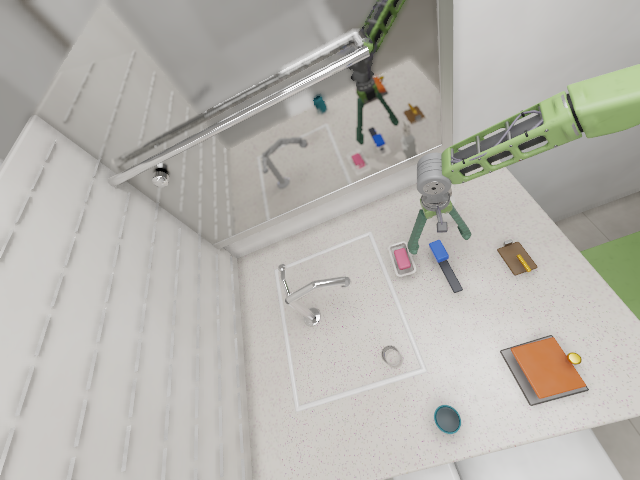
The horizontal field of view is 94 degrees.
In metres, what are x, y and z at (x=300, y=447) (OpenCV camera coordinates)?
(-0.058, 0.616, 0.891)

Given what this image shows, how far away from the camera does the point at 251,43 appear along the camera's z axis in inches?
26.16

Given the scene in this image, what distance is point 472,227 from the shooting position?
103.3 centimetres

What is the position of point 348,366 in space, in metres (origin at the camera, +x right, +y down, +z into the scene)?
(0.091, 0.403, 0.955)

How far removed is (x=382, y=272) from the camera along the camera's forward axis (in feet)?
3.509

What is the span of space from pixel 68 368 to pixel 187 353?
0.315 m

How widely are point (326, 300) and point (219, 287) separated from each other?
40.2 cm

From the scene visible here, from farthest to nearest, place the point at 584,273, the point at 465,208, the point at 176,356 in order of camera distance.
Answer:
1. the point at 465,208
2. the point at 584,273
3. the point at 176,356

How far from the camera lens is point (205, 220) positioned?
3.523ft

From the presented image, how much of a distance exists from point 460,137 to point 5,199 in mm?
1226

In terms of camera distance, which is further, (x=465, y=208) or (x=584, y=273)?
(x=465, y=208)

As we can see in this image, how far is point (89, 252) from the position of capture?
677 millimetres

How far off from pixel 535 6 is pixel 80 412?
1348 millimetres

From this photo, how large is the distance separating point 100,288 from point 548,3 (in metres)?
1.286

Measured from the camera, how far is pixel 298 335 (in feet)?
3.497

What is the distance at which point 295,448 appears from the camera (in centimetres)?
89.5

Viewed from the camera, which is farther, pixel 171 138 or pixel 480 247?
pixel 480 247

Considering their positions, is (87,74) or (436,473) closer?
(87,74)

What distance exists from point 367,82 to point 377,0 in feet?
0.578

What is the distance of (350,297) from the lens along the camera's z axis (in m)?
1.066

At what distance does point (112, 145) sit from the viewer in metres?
0.780

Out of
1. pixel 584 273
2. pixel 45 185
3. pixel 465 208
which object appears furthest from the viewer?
pixel 465 208

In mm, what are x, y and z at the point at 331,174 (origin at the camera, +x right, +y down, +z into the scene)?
(39, -225, 1029)
